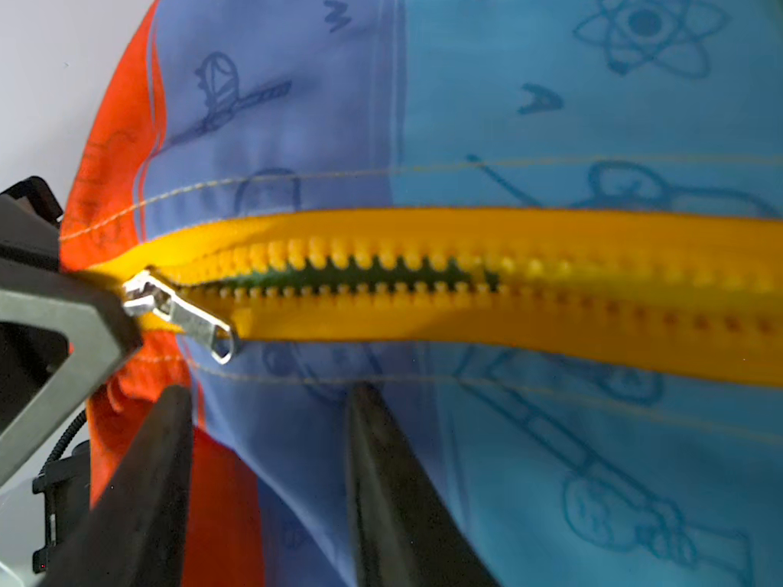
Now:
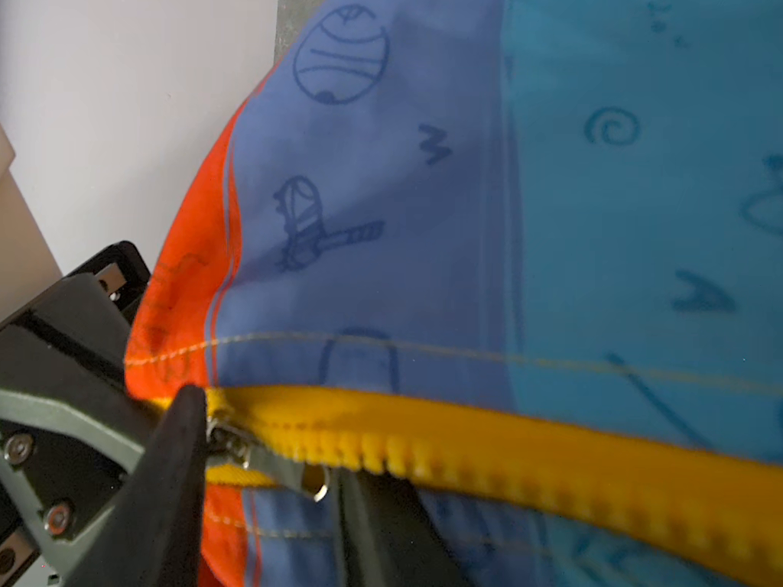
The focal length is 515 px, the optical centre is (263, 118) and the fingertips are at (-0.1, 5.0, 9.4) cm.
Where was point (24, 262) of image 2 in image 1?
out of view
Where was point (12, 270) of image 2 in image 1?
out of view
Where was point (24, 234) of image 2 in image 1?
out of view
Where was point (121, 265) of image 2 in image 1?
[31, 199]
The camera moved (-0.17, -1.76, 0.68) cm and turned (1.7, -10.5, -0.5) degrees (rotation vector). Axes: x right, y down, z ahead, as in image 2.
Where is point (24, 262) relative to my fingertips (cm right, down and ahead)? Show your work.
In image 1: out of view, so can't triangulate
Estimated depth ≈ 15.4 cm
Right of the camera ≈ -7.2 cm
Down from the camera ≈ 4.1 cm
From the fingertips = (right, down, depth) - fingertips = (-7.2, 4.1, 15.4) - (-0.1, 5.0, 9.4) = (-7.1, -0.9, 6.0) cm
Would the fingertips close on that exact spot? no
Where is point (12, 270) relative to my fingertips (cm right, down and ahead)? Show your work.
In image 1: out of view, so can't triangulate
Estimated depth ≈ 15.1 cm
Right of the camera ≈ -7.4 cm
Down from the camera ≈ 4.2 cm
From the fingertips = (right, down, depth) - fingertips = (-7.4, 4.2, 15.1) - (-0.1, 5.0, 9.4) = (-7.3, -0.8, 5.7) cm
Would the fingertips close on that exact spot? no
